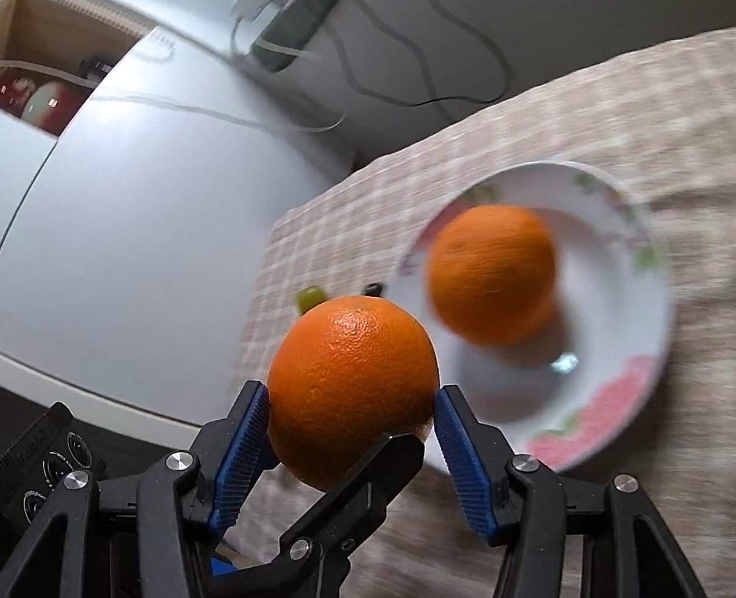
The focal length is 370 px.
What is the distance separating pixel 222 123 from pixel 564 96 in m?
0.541

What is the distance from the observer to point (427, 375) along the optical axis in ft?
0.389

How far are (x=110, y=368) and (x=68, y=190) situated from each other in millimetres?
263

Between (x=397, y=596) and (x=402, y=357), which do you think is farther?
(x=397, y=596)

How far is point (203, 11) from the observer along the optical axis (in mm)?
512

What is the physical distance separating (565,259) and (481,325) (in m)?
0.069

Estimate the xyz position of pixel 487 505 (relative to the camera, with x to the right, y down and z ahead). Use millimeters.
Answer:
(26, 44, 66)

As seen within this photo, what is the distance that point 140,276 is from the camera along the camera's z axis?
0.441 metres

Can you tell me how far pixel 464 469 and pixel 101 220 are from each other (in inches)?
21.10

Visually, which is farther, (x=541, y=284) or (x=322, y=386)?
(x=541, y=284)

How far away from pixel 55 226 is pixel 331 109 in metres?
0.532

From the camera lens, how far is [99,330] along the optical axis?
1.289 ft

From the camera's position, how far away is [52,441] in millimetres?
99

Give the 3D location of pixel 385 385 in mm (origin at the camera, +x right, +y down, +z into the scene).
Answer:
(6, 26, 109)

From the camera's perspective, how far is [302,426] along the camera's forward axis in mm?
108

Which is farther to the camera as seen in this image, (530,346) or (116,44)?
(116,44)

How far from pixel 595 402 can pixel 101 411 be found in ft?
1.724

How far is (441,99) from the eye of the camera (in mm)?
552

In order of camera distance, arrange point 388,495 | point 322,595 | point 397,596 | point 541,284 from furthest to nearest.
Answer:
1. point 397,596
2. point 541,284
3. point 388,495
4. point 322,595

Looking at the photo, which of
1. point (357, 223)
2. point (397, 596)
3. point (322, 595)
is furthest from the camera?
point (357, 223)

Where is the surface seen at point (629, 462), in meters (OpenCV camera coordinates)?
(0.117, 0.072, 0.119)

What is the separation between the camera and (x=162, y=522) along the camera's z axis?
5.1 centimetres

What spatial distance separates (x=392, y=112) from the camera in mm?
609
